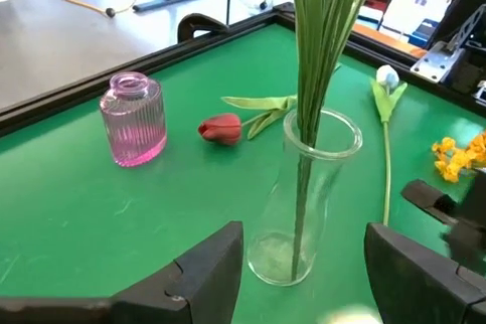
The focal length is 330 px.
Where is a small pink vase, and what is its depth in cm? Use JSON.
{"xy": [133, 120], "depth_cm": 29.8}
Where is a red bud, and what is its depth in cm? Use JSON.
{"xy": [220, 128], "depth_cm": 35.6}
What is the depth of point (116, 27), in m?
2.449
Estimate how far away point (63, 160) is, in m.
0.328
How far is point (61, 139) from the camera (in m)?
0.347
